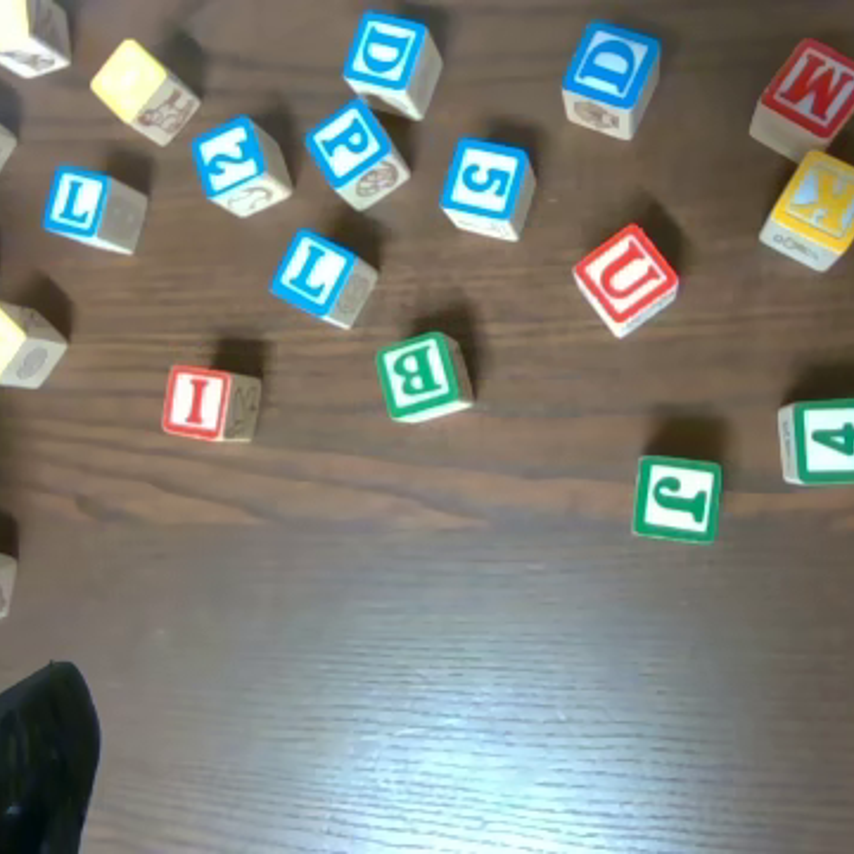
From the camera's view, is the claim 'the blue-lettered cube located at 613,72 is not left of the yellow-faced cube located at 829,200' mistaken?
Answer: Yes
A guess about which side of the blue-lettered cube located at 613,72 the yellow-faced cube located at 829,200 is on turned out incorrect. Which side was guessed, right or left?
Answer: Left
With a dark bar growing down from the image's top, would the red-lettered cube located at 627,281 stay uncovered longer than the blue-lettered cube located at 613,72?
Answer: Yes
